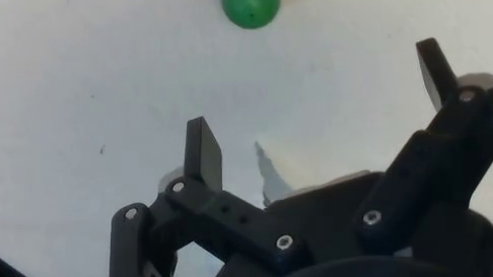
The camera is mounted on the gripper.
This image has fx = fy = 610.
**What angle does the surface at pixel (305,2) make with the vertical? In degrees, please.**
90°

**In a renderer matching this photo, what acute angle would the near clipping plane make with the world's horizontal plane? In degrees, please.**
48°

